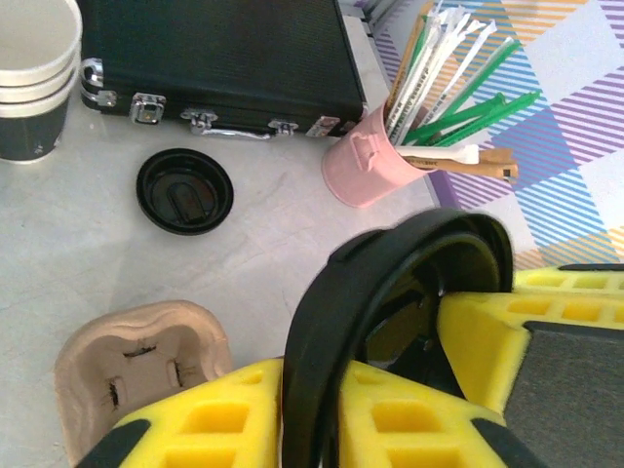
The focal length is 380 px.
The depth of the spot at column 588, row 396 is 0.084 m.
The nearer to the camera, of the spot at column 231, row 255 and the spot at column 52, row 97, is the spot at column 52, row 97.
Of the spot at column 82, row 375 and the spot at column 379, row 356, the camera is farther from the spot at column 82, row 375.
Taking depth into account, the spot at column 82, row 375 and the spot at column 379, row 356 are 0.199 m apart.
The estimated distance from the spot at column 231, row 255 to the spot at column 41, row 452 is 0.212 m.
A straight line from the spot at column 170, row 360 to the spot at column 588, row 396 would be 0.273 m long.
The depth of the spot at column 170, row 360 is 0.291 m.
